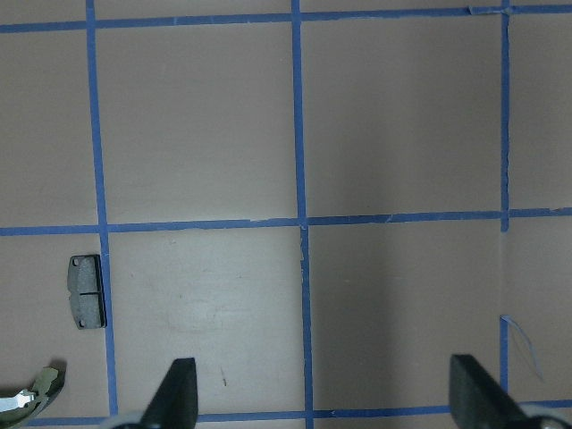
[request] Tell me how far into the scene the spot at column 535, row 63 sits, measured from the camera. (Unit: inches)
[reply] Depth: 19 inches.
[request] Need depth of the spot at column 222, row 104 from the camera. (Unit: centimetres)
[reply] About 49 centimetres from the camera.
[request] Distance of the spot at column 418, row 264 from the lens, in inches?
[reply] Depth: 20 inches.
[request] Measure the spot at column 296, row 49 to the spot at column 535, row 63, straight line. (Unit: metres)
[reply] I get 0.28 metres.
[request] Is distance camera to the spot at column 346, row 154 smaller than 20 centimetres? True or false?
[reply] false
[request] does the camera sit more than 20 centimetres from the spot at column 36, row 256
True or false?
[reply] true
